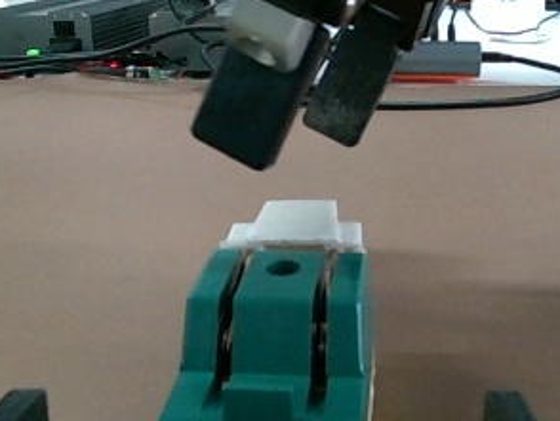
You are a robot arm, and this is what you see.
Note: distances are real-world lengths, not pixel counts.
The Euclidean distance from the point at (338, 77) to the point at (524, 35) measures 28.2 inches.
Going straight from the point at (286, 174) to the point at (130, 408) covers 8.1 inches.
The nearer to the camera, of the point at (492, 269) and the point at (338, 77), is the point at (338, 77).
